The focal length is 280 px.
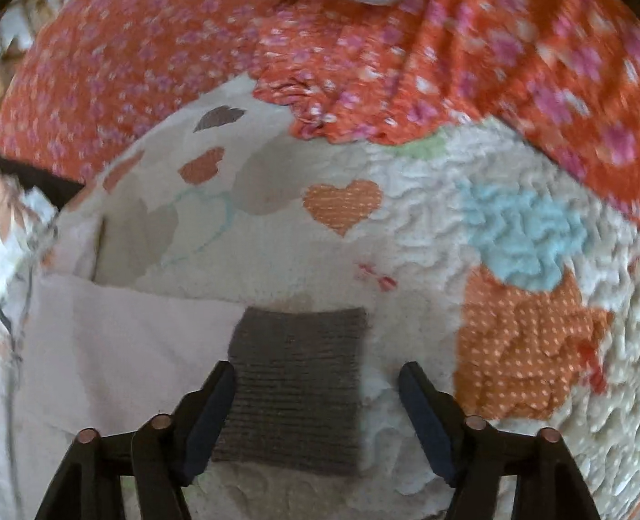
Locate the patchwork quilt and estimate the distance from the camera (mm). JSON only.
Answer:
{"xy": [412, 249], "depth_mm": 155}

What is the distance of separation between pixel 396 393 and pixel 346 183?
14.6 centimetres

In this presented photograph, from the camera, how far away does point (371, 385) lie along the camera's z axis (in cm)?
11.6

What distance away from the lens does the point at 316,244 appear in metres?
0.173

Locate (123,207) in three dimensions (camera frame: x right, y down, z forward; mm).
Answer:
(-218, -65, 257)

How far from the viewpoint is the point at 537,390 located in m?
0.092

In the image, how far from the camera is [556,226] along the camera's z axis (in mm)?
145

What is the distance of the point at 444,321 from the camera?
0.127 metres

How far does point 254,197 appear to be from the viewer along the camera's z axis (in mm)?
216

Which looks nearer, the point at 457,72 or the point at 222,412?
the point at 222,412

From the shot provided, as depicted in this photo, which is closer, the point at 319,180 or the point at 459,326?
the point at 459,326

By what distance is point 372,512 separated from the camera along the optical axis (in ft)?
0.258

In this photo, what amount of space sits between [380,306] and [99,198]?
0.374 meters

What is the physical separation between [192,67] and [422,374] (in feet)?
1.824

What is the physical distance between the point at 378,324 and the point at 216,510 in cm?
12.5

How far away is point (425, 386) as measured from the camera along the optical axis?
87 mm

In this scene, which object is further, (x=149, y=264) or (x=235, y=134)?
(x=235, y=134)

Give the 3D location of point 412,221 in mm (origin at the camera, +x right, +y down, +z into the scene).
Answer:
(57, -24, 167)
